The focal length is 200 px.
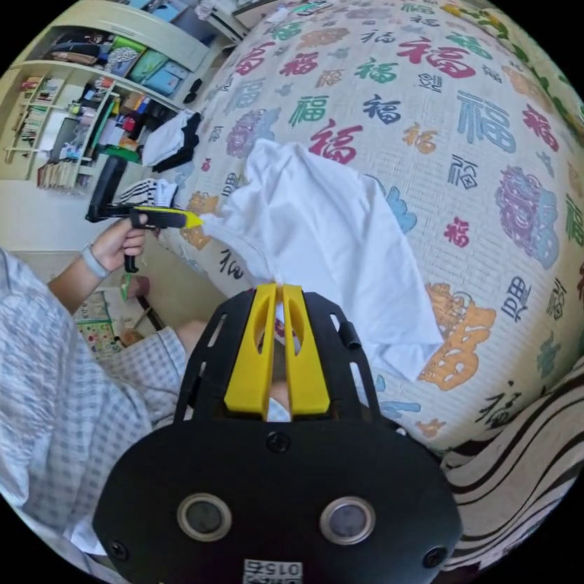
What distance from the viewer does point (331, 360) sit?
2.91 inches

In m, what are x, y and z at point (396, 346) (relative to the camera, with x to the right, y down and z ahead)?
(0.172, 0.090, 0.294)

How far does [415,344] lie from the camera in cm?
27.9

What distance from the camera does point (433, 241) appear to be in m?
0.256

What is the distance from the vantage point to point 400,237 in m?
0.278

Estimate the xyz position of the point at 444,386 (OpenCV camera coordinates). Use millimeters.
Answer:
(261, 159, 255)

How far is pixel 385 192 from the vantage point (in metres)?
0.284

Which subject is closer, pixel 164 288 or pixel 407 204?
pixel 407 204

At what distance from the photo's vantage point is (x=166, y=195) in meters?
0.536

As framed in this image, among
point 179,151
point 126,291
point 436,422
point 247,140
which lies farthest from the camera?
point 126,291

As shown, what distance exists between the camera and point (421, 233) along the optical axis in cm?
26.4

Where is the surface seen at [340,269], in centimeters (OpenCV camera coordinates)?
(8.3, -3.8, 33.1)

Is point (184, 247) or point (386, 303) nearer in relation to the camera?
point (386, 303)

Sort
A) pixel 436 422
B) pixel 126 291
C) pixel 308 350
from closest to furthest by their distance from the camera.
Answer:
pixel 308 350, pixel 436 422, pixel 126 291

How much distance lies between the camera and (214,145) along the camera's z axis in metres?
0.472

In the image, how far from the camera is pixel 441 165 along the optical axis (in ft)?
0.760

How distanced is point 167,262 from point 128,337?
86.6 centimetres

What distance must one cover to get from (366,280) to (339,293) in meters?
0.050

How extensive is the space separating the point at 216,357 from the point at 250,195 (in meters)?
0.387

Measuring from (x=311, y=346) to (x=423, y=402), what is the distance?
0.341 metres

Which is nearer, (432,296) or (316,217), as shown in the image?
(432,296)

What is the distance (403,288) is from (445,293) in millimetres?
70

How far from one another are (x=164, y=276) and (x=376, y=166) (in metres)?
1.795
